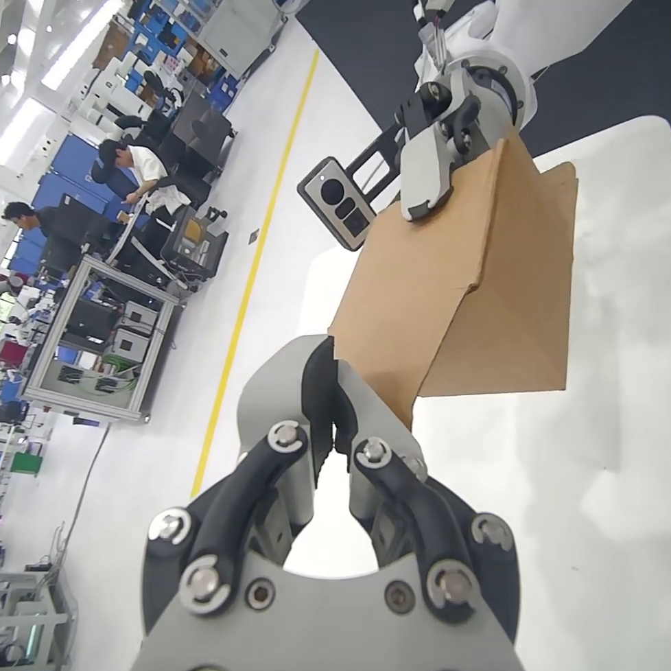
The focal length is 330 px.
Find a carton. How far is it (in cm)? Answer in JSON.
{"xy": [424, 287], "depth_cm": 13.1}
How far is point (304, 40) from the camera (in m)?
3.583
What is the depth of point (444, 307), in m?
0.120
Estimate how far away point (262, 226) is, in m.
2.579
